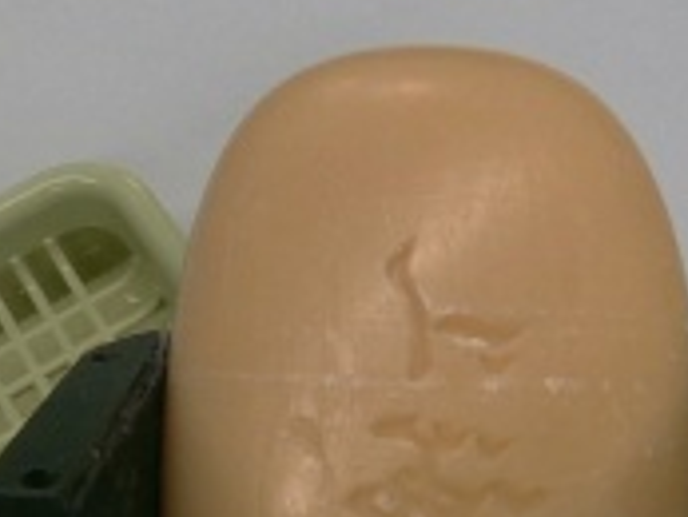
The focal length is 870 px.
(1) Quick one: the point at (296, 172) or the point at (292, 61), which is farther out from the camera? Tell me briefly.
Solution: I think the point at (292, 61).
(2) distance from the point at (292, 61) to the point at (534, 296)? Use mm. Tell me briefly.
Solution: Estimated: 188 mm.
(3) Tell me the distance between the point at (658, 109) and the point at (41, 284). Use mm. Tell me briefly.
Solution: They're about 168 mm apart.
(4) Depth-wise, which is further back, the point at (443, 483) or the point at (658, 109)? Tell me briefly.
Solution: That would be the point at (658, 109).
(5) How much distance separates the camera from the point at (534, 296)? Use mm. Tell me briefly.
Solution: The depth is 79 mm.
